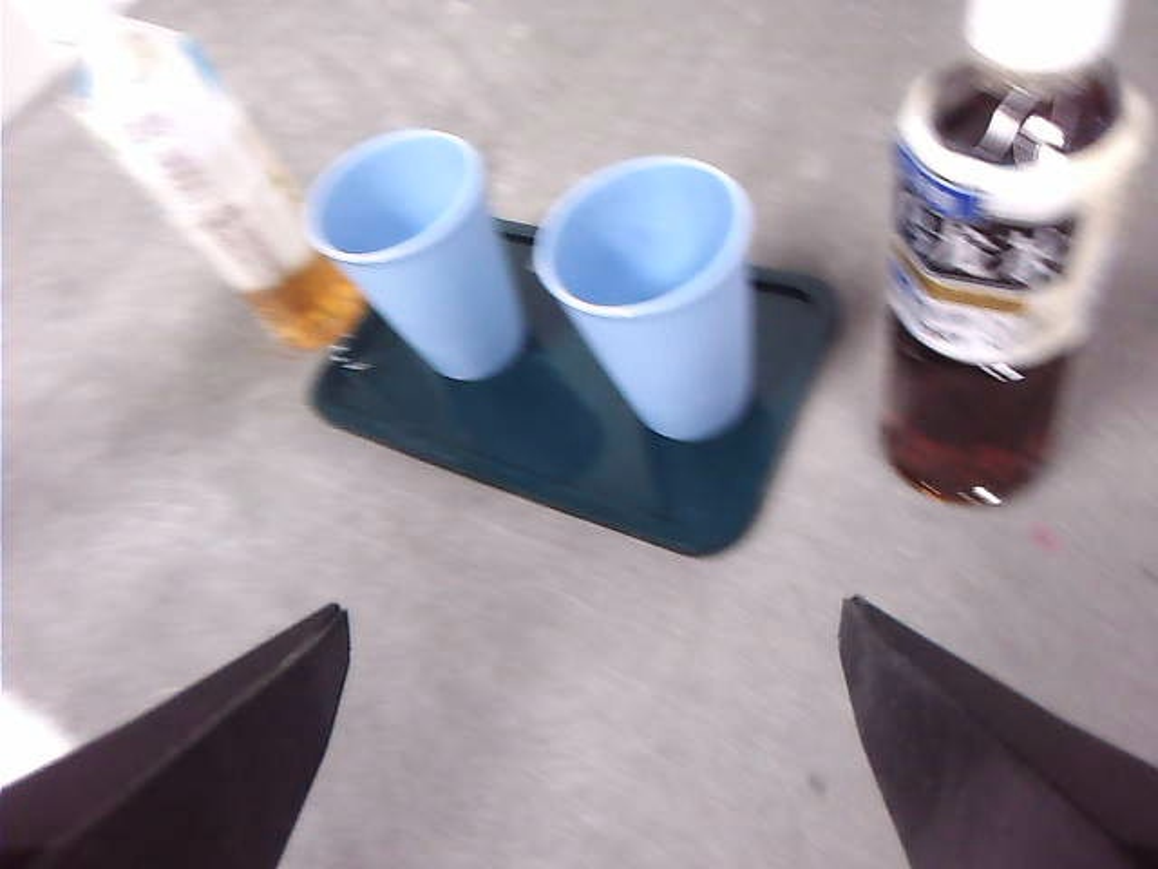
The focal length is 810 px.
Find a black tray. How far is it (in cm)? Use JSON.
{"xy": [545, 429], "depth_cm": 41.3}
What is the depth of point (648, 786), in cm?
31.3
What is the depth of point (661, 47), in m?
0.569
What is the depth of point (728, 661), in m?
0.331
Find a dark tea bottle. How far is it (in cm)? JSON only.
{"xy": [1019, 140], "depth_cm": 20.4}
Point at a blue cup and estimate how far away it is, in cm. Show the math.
Position in the image: (395, 209)
Edge pixels: (379, 136), (441, 374)
Size in the image = √((441 − 379)² + (374 − 136)²) = 246 px
Actual size ≈ 12.2 cm
Depth = focal length × actual size ÷ size in the image = 810 × 12.2 ÷ 246 = 40.2 cm
